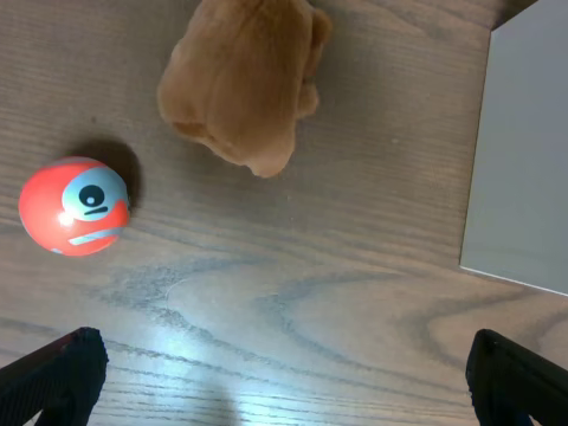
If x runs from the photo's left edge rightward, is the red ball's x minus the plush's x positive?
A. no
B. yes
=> A.
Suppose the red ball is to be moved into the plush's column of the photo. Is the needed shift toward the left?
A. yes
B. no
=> B.
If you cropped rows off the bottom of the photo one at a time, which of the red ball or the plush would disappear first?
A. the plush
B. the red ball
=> B.
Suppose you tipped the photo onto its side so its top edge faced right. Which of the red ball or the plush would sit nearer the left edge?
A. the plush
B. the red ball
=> B.
